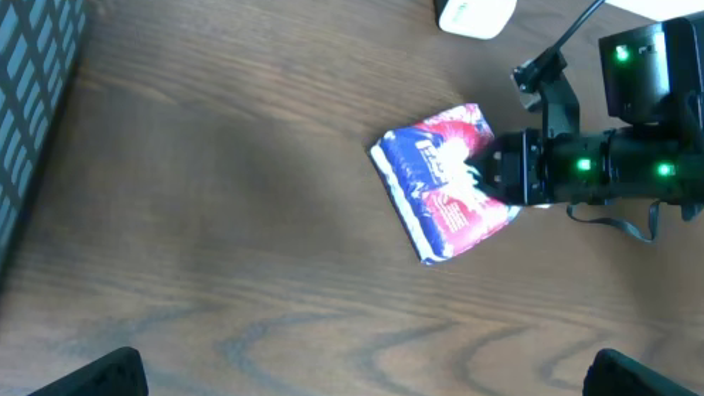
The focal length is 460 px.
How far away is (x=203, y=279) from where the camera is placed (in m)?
0.380

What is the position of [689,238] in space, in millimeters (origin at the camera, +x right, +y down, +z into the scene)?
(452, 54, 599)

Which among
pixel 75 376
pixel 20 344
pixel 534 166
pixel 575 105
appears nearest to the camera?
pixel 75 376

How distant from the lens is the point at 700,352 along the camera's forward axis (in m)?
0.531

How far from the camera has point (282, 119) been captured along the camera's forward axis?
0.459 m

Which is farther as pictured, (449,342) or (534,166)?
(449,342)

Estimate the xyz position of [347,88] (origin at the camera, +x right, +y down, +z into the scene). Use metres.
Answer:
(-0.004, -0.118, 0.500)

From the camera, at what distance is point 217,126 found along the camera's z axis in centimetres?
43.4

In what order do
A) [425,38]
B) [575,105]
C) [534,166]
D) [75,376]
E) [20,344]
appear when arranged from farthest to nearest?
[425,38] > [575,105] > [534,166] > [20,344] > [75,376]

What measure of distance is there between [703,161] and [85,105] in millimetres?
472

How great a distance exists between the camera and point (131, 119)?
0.410 metres

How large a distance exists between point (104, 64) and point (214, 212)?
170 mm

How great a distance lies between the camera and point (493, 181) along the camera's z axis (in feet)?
1.405

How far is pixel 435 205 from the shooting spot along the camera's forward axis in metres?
0.435

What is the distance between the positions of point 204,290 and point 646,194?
34.8 centimetres

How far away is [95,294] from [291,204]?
6.82 inches

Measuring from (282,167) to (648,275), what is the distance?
0.459 m

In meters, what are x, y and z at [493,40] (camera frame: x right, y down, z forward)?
(0.187, -0.208, 0.607)

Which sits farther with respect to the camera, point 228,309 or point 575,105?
point 575,105

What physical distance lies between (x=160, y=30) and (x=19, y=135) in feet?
0.649

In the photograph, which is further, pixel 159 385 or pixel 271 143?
pixel 271 143

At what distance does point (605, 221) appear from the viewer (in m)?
0.551

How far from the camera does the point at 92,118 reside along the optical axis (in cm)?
39.9
